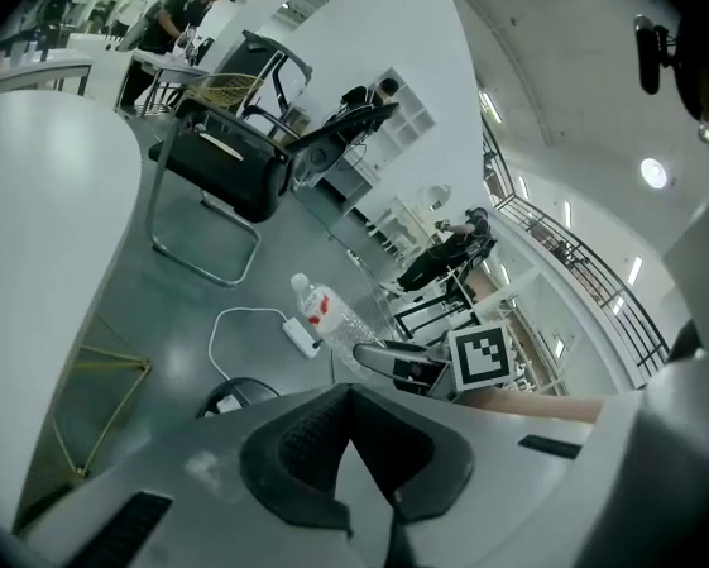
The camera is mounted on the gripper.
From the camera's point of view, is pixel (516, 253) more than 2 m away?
yes

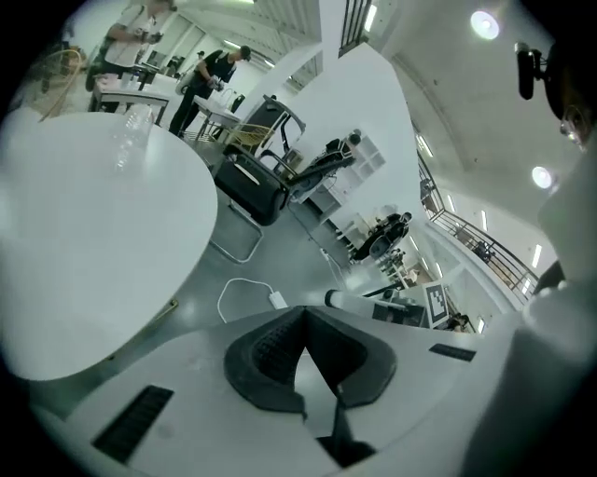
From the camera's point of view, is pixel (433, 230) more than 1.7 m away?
yes

